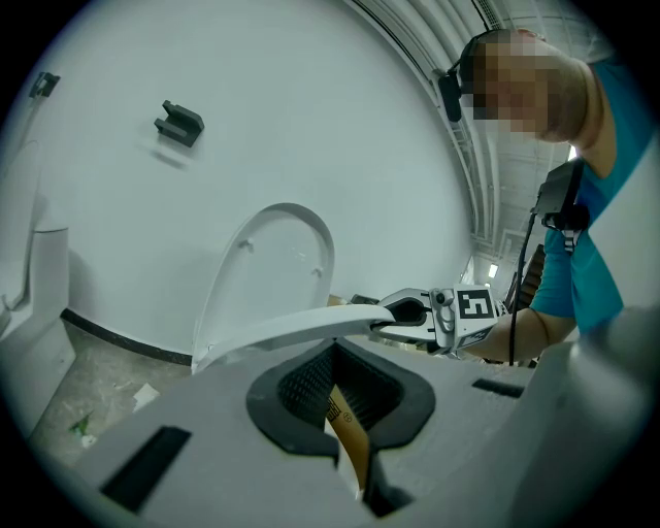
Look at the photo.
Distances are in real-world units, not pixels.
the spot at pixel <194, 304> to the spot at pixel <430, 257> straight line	78 inches
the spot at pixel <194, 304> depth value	22 inches
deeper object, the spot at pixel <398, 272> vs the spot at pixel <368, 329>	the spot at pixel <398, 272>
